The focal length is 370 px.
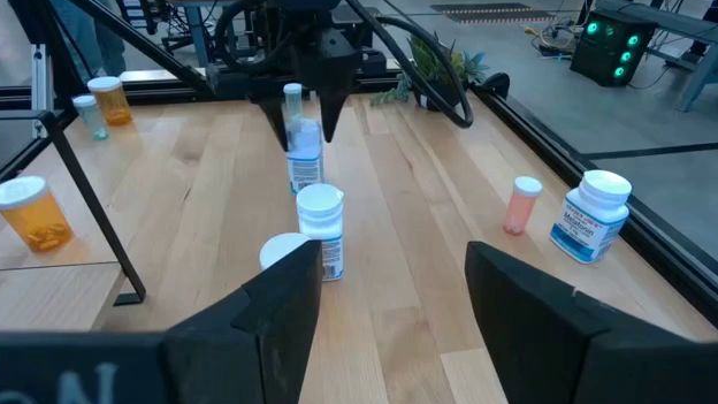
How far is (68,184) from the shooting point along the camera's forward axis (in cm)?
47.2

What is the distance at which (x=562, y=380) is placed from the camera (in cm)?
6.5

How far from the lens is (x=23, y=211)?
13.68 inches

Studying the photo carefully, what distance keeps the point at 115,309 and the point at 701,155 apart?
3289 millimetres

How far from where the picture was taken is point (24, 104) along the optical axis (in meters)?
0.640

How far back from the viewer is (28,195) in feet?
1.138

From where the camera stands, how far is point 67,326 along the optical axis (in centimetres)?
26.1

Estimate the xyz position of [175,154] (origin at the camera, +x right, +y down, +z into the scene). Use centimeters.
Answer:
(-26.4, -6.8, 53.2)

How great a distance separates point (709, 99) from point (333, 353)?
14.069 feet

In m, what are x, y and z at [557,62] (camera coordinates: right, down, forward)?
(2.104, -1.475, 3.898)

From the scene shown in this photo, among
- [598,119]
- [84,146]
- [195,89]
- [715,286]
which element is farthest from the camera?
[598,119]

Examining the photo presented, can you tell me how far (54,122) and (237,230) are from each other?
20.5 cm

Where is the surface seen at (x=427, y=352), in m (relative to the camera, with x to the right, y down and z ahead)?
(0.055, 0.120, 0.296)

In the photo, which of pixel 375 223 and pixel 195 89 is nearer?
pixel 375 223

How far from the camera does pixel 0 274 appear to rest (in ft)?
0.976

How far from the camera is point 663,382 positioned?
4.6 centimetres

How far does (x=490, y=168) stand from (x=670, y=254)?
21.8 cm

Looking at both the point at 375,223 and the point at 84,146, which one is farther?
the point at 84,146

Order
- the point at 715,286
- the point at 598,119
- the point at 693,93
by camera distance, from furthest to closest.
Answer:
the point at 693,93 > the point at 598,119 > the point at 715,286

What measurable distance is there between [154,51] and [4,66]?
3389 mm

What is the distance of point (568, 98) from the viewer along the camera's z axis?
10.320ft

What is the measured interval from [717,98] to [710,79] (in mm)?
172

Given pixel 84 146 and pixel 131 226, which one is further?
pixel 84 146
